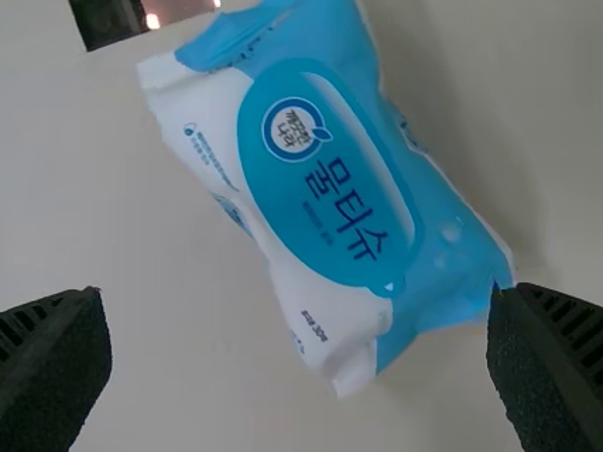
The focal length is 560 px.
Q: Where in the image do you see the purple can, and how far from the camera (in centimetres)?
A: not in the image
